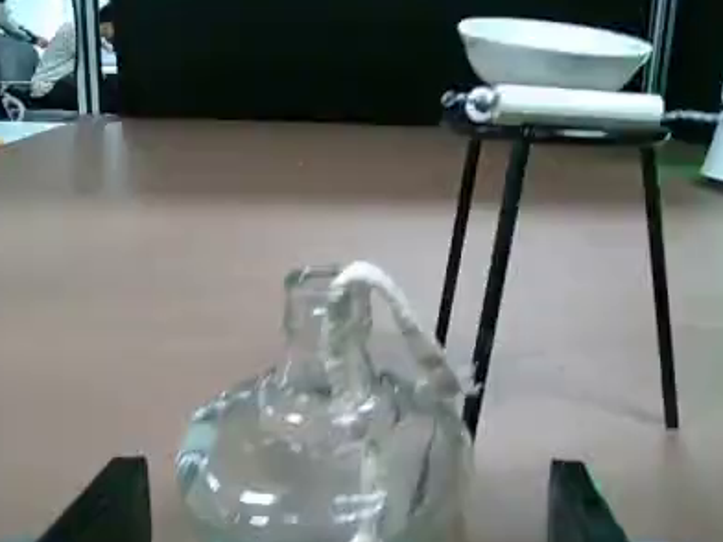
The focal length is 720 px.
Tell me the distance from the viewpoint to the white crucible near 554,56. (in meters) 0.215 m
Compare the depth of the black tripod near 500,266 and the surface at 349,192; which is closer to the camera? the black tripod near 500,266
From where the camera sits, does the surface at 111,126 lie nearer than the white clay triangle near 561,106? no
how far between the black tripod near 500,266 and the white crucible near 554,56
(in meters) 0.068 m
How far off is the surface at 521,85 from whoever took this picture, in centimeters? 22.0 cm
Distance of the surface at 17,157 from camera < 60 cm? no
